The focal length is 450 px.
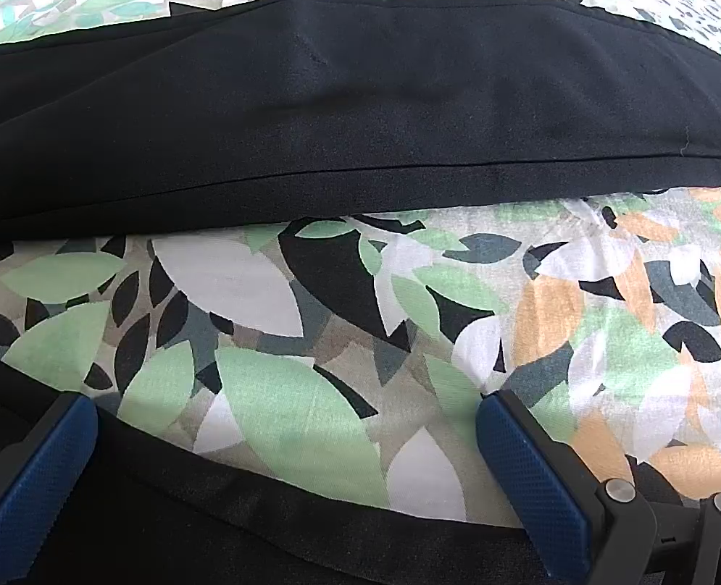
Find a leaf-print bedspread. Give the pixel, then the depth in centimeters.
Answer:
[278, 334], 11.4 centimeters

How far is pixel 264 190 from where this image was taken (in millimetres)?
130

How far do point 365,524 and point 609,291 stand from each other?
0.328 feet

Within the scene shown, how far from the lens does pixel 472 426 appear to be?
10.3 centimetres

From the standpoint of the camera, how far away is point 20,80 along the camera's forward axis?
172mm

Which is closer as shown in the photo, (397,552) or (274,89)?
(397,552)

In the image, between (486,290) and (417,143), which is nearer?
(486,290)

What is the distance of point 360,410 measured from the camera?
0.10 metres

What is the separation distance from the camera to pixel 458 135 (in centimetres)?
15.4

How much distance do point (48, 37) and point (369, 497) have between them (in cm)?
31.3

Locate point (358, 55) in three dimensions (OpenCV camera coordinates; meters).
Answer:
(0.002, -0.108, 0.184)

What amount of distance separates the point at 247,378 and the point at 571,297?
0.314 feet

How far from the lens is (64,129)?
125 mm

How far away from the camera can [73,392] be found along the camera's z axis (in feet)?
0.29

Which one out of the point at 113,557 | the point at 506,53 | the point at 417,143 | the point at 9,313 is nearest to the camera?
the point at 113,557

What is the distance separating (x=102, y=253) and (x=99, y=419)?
0.06 meters

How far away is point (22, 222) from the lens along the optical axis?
0.12 metres

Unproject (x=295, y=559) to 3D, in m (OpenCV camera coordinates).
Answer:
(-0.012, 0.058, 0.083)
